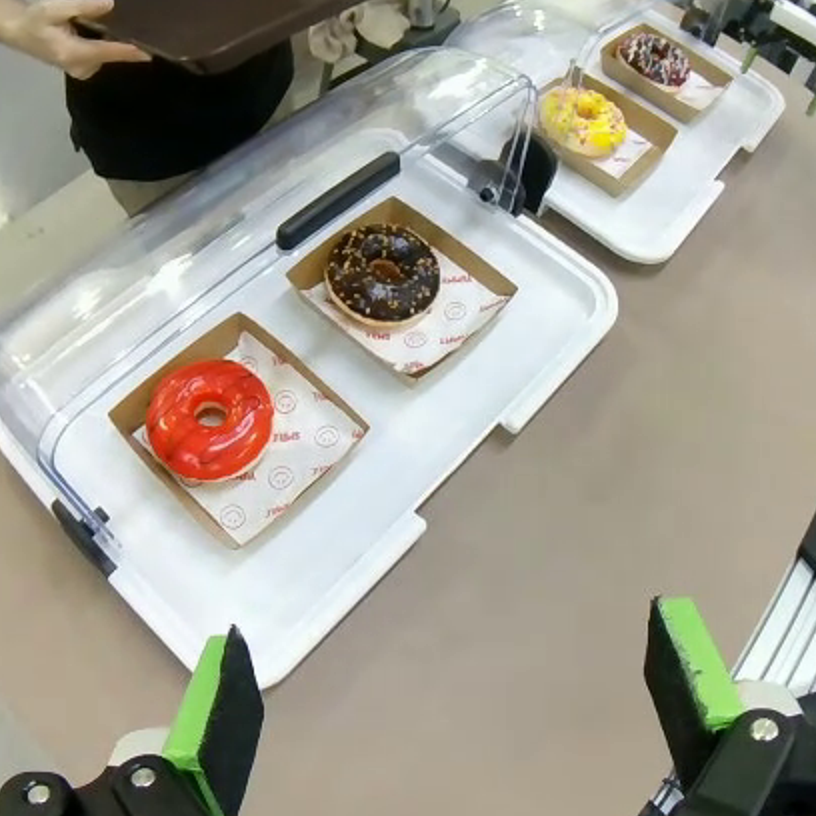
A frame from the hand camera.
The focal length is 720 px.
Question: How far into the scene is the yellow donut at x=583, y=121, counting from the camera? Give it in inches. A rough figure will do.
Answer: ~27 inches.

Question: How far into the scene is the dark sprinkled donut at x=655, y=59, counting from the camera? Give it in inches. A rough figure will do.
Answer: ~30 inches.

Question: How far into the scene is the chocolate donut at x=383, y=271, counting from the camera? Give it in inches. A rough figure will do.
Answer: ~22 inches.

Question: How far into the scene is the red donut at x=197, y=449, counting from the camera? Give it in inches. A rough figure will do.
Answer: ~19 inches.

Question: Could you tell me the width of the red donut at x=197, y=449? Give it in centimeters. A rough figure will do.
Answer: ~9 centimeters.

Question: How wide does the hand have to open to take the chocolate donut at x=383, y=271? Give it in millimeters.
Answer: ~92 millimeters.

